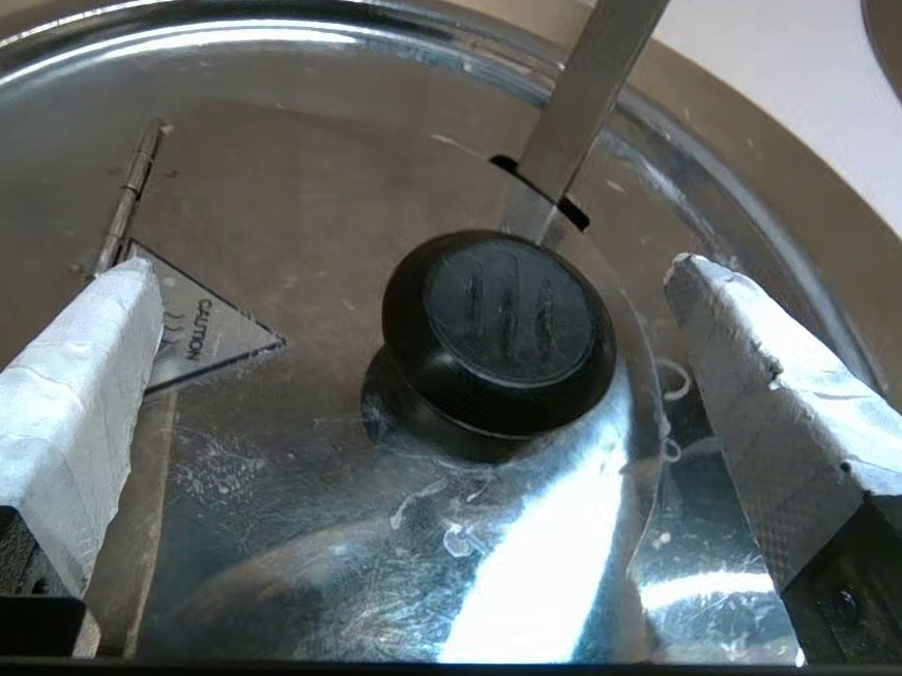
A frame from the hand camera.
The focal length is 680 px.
Is the black knob at (x=501, y=324) more than 0.03 metres in width? (Y/N)
=> Y
What distance separates the lid at (x=275, y=185) from the camera? Tell me briefly.
=> Roughly 0.17 metres from the viewpoint.
Estimate the distance from the camera to the rod at (x=595, y=71). Tell me briefly.
=> Roughly 0.16 metres.
